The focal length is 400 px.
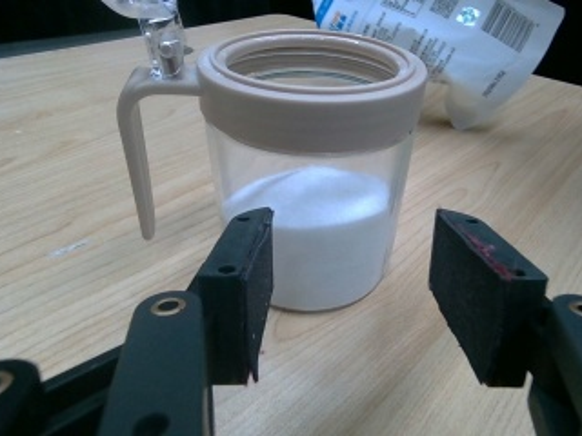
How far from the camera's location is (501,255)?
76 millimetres

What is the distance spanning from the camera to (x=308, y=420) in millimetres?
131

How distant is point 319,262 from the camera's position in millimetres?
149

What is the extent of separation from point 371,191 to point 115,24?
69.48 inches

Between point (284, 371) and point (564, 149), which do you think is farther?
point (564, 149)

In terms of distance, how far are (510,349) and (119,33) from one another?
5.985ft

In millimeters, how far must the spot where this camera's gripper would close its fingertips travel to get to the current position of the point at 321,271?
42

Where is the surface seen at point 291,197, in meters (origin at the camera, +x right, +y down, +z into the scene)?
(0.000, -0.007, 0.132)

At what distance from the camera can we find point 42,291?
0.176m

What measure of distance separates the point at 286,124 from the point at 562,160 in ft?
0.827

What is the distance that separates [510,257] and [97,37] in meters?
1.772

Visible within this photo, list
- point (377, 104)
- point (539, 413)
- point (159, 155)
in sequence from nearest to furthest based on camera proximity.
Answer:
point (539, 413) < point (377, 104) < point (159, 155)

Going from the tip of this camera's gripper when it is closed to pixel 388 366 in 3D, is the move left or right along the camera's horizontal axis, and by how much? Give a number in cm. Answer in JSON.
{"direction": "right", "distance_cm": 2.0}

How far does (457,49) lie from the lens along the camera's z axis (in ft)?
0.883

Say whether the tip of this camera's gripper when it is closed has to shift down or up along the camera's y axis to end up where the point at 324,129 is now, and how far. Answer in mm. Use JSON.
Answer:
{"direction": "up", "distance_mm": 33}

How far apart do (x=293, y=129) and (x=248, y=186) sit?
0.104ft

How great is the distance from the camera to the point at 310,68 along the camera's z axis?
0.165 meters

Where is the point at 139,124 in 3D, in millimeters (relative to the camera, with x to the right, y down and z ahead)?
(-53, -33, 142)

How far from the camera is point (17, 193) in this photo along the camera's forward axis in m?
0.235

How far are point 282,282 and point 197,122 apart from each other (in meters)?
0.197

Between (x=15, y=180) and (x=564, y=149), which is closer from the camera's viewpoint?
(x=15, y=180)

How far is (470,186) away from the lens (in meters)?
0.242

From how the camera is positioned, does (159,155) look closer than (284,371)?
No

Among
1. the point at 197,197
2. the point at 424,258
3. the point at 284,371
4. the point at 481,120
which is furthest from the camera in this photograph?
the point at 481,120

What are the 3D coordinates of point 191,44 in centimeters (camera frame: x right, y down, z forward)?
(-12.0, -21.2, 48.7)

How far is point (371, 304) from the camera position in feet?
0.554

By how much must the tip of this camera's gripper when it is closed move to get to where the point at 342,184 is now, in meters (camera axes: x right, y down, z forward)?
(0.000, -0.019, 0.016)
